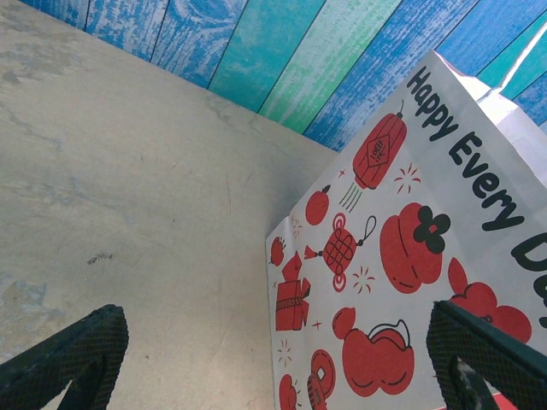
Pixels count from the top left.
jaw tips to the bag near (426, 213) forward along the tool axis (m): 0.11
sideways alignment to the bag (m): 0.09 right
